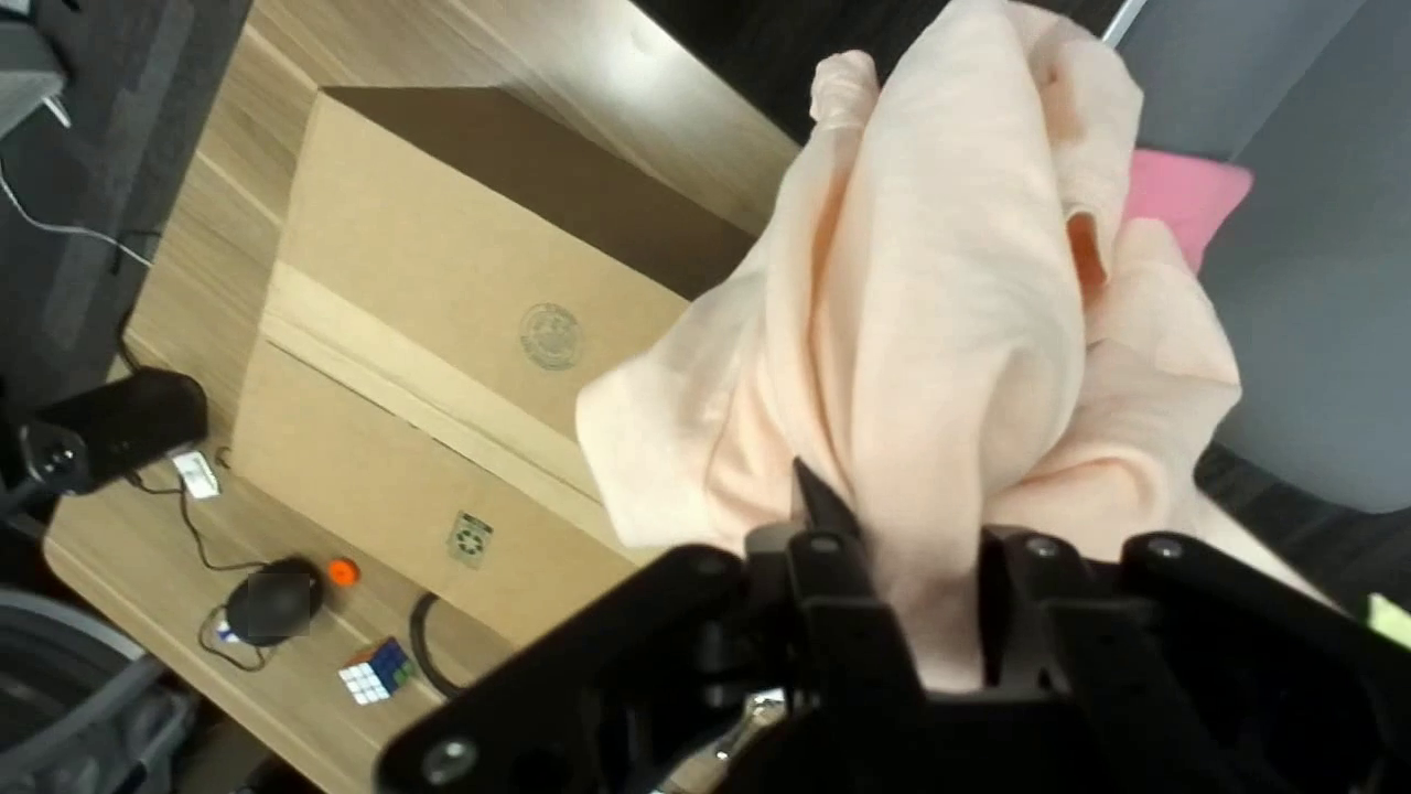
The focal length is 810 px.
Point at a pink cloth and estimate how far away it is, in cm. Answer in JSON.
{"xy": [1187, 191], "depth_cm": 40.3}
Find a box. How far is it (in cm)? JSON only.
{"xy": [497, 260], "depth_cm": 59.1}
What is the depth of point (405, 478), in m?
0.687
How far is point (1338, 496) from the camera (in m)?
0.902
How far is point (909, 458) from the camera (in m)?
0.152
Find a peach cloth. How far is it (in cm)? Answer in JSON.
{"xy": [904, 354], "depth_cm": 16.0}
